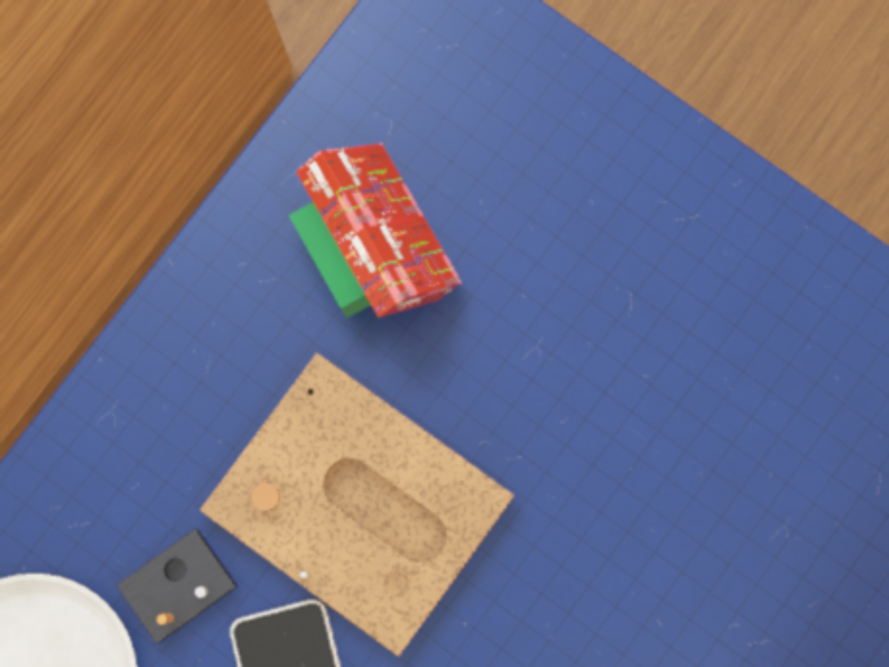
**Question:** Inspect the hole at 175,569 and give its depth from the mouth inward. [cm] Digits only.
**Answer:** 1

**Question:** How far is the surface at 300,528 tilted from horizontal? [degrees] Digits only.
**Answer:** 0

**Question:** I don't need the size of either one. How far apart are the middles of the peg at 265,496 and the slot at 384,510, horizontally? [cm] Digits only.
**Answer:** 9

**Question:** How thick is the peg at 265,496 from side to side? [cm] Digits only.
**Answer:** 2

